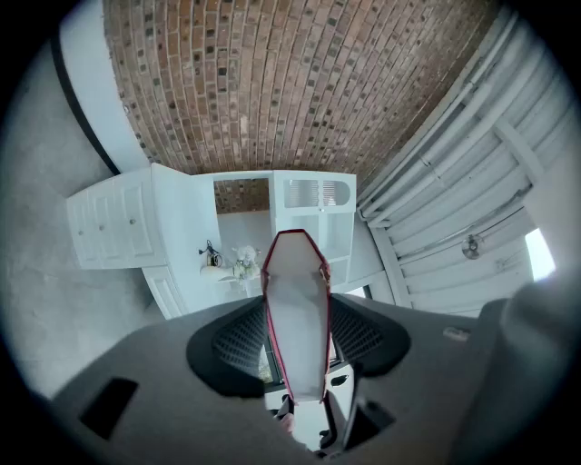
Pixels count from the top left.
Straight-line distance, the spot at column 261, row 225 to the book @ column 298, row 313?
I get 60.5 in.
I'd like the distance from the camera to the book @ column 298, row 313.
The camera is 3.8 in from the book @ column 298, row 313.
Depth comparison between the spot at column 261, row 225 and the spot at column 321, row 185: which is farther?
The spot at column 261, row 225.
